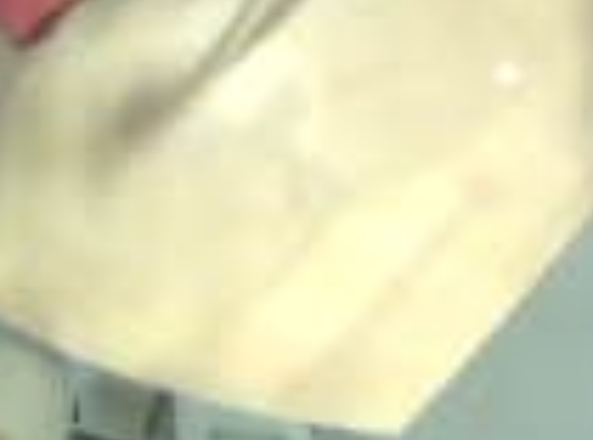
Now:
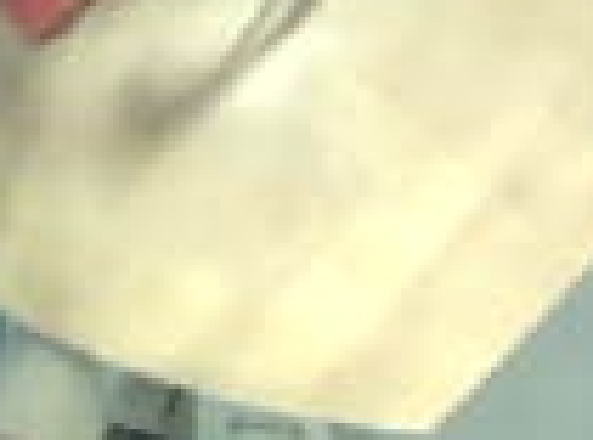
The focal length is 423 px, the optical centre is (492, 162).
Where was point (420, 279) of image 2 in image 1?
[391, 276]
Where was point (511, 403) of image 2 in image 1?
[497, 406]
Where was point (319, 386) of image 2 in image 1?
[294, 389]
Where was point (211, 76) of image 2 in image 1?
[184, 80]
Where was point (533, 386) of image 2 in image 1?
[518, 388]
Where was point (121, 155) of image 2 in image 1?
[100, 158]
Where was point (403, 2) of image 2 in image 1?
[362, 4]
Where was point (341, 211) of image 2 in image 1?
[309, 209]
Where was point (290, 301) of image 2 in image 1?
[263, 301]
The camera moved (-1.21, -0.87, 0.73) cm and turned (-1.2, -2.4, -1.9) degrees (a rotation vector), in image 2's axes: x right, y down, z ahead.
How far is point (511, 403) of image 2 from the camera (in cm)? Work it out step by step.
In image 1: (497, 406)
Lens distortion: too large to triangulate
Depth ≈ 81.2 cm
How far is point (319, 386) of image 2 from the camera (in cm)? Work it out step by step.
In image 1: (294, 389)
Lens distortion: too large to triangulate
Depth ≈ 29.3 cm
